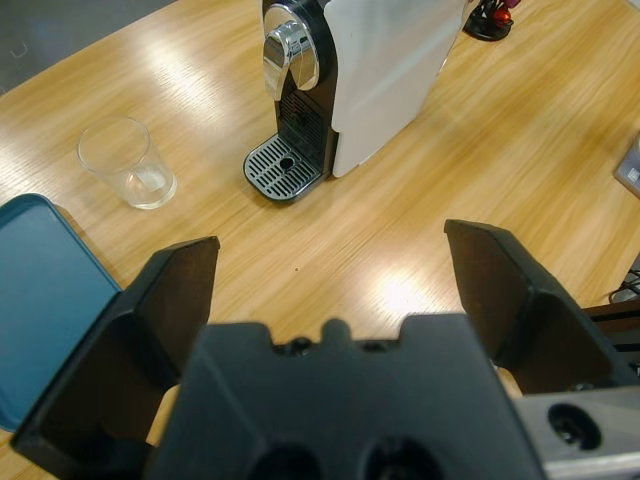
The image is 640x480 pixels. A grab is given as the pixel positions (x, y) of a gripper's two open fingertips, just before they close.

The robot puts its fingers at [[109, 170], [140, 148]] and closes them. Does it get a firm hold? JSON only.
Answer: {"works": false, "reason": "misses"}

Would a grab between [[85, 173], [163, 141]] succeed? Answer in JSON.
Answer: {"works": true}

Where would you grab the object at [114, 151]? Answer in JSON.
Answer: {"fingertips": [[89, 183], [161, 138]]}

